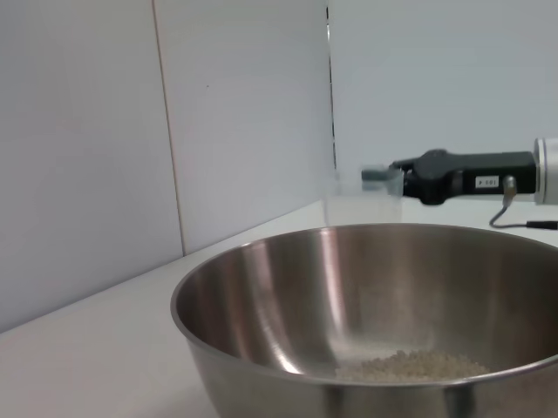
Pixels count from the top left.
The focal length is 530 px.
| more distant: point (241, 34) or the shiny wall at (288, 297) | Point (241, 34) |
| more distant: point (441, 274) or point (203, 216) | Point (203, 216) |
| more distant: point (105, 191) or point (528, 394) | Point (105, 191) |
